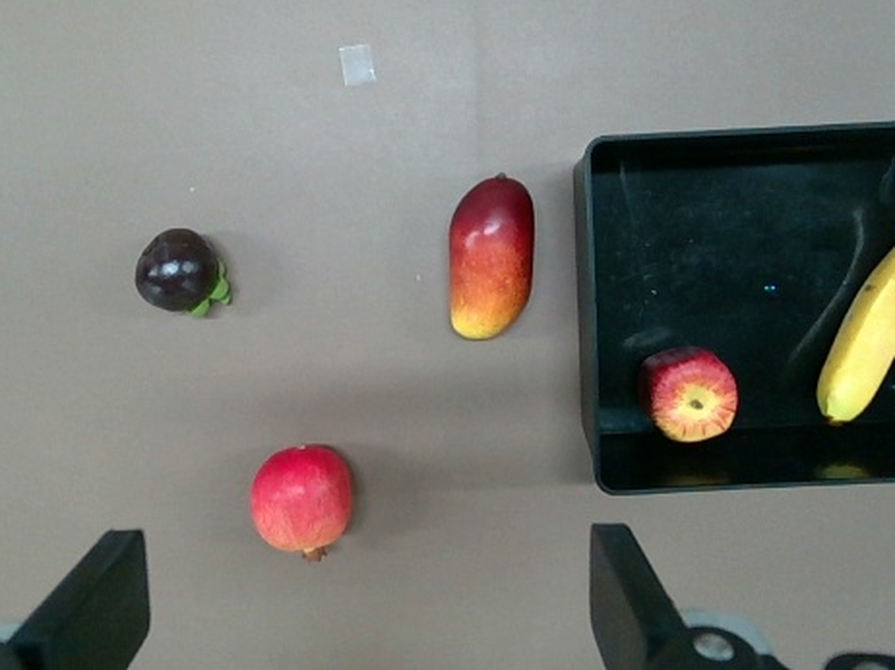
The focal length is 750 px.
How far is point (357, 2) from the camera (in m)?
0.581
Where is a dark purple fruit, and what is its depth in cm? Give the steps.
Pixel: (179, 270)
Opposite edges: (159, 308), (197, 232)
Apparent span = sqrt((197 - 159)**2 + (308 - 232)**2) = 85 px
Real span ~ 6.3 cm
Distance = focal length * real span / apparent span = 750 * 6.3 / 85 = 55.6 cm
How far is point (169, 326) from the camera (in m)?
0.607
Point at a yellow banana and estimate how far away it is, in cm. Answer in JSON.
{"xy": [894, 312], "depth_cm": 55.2}
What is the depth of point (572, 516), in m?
0.610
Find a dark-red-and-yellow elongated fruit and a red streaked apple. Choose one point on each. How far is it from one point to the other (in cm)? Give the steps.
Dark-red-and-yellow elongated fruit: pixel (493, 258), depth ~ 53.7 cm
Red streaked apple: pixel (686, 394), depth ~ 53.2 cm
Gap in the image plane ~ 16.8 cm
Depth gap = 53.7 - 53.2 = 0.5 cm
Distance = sqrt(gap in the image plane**2 + depth gap**2) = sqrt(16.8**2 + 0.5**2) = 16.8 cm
